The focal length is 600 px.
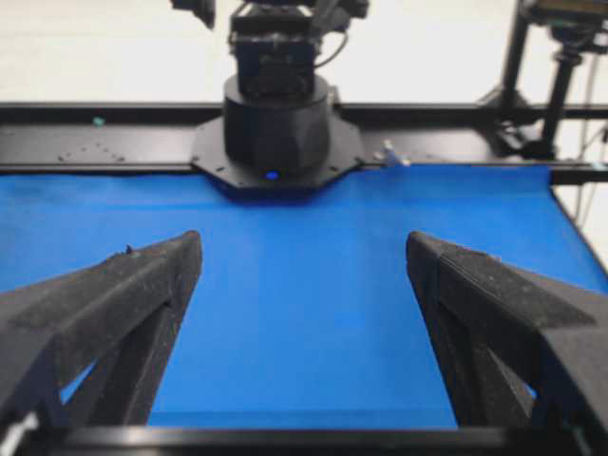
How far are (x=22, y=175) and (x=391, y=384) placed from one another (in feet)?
1.616

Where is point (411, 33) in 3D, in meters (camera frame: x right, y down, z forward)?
(0.537, -0.865, 2.748)

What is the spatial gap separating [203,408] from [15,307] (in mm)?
365

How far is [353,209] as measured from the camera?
66.0 centimetres

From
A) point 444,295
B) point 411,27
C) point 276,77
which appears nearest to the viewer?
point 444,295

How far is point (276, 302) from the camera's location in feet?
1.772

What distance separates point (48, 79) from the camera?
2.523 meters

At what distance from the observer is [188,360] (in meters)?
0.484

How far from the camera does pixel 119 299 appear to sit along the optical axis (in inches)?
4.41

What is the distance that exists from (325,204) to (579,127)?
426 mm

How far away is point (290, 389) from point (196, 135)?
15.23 inches

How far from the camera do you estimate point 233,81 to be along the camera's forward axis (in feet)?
2.295

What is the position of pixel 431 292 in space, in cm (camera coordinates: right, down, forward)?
(3.3, 1.6, 14.3)

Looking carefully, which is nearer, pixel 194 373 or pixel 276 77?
pixel 194 373

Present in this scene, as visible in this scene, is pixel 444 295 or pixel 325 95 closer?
pixel 444 295

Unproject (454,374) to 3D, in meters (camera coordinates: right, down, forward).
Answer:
(0.035, 0.033, 0.130)

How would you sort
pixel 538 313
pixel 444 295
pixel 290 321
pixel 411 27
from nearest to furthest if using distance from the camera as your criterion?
1. pixel 538 313
2. pixel 444 295
3. pixel 290 321
4. pixel 411 27

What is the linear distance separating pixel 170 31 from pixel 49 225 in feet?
8.562

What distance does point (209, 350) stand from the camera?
0.493 meters

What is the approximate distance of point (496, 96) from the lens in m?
0.839

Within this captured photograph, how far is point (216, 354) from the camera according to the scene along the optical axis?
489mm

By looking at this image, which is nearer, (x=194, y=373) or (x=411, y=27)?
(x=194, y=373)

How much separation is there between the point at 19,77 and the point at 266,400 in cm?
249.5
